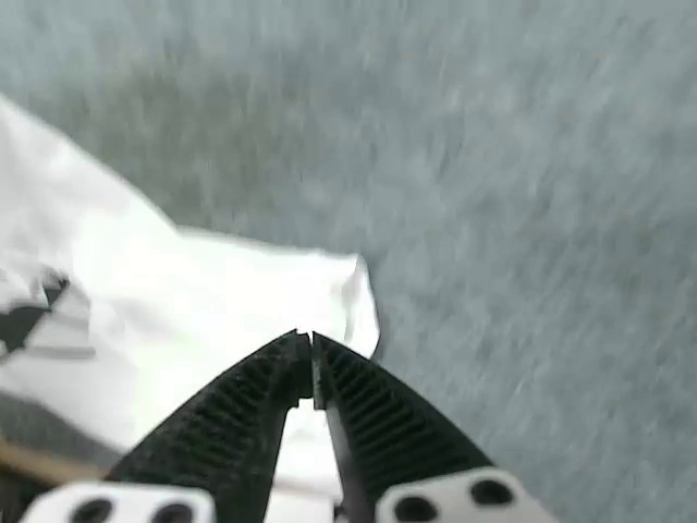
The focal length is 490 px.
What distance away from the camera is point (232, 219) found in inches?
10.26

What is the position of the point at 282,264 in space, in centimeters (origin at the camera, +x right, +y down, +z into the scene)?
(-3.2, 0.5, 26.5)

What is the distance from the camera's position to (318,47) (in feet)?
0.812

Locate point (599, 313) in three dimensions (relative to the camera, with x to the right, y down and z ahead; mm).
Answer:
(140, 32, 270)

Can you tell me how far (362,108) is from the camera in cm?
25.2

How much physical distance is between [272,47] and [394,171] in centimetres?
8.7

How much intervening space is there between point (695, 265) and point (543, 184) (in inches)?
3.72

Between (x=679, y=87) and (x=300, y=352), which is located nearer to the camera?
(x=300, y=352)

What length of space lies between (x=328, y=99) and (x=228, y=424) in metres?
0.194

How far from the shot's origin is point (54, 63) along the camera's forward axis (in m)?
0.248

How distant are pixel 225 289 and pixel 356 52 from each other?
0.458 feet

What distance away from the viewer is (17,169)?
0.257 m

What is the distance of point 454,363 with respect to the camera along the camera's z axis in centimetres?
27.4

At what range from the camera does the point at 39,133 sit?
254 millimetres

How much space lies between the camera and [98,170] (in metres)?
0.256

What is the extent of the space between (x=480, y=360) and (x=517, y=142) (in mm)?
118

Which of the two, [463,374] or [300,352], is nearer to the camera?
[300,352]

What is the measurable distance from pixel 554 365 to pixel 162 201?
0.756 ft

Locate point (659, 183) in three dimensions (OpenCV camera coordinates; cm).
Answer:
(16.5, -3.7, 25.8)

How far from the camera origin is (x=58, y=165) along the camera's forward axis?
0.256 m
